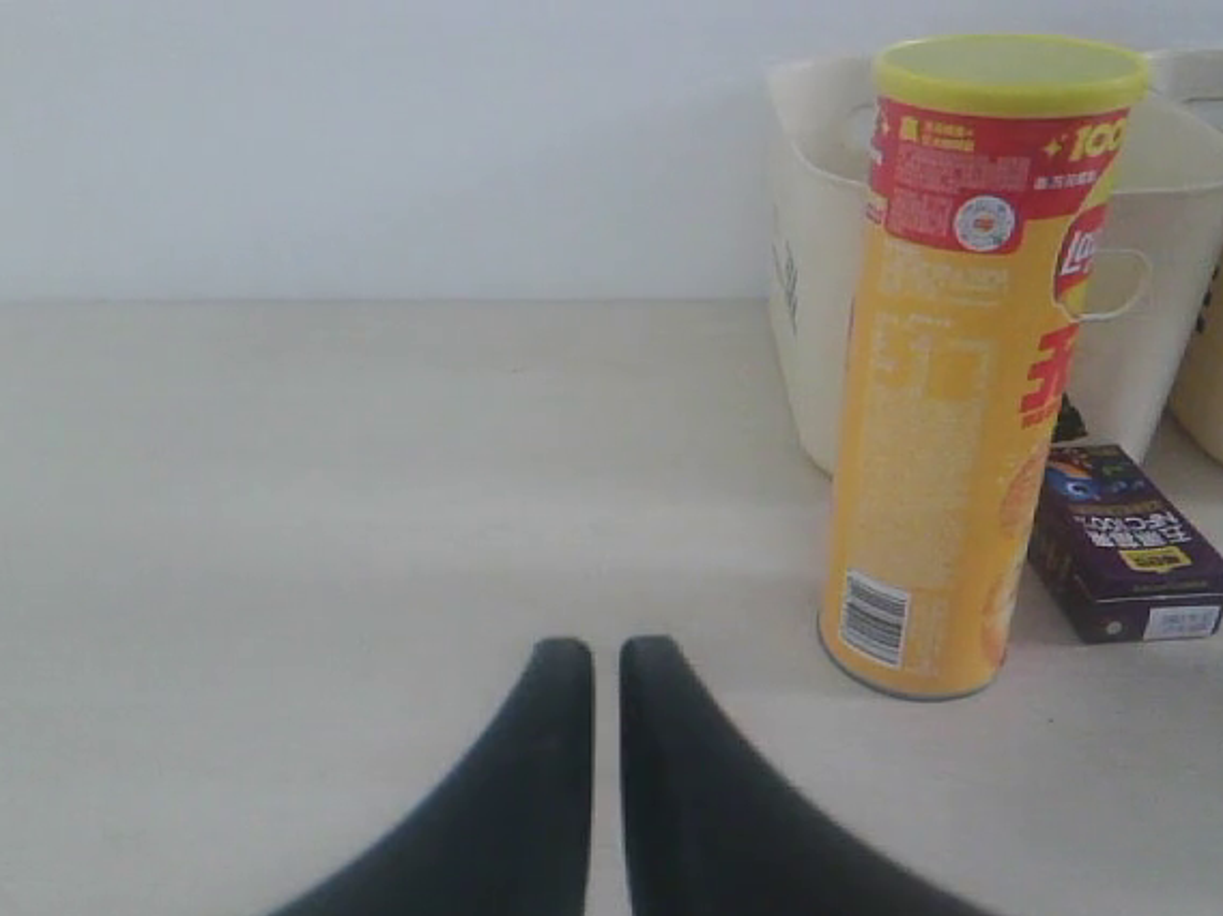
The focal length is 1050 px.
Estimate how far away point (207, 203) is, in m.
0.656
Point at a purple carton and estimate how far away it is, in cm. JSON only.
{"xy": [1127, 568], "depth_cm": 37.2}
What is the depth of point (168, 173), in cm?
64.7
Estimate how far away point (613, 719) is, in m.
0.109
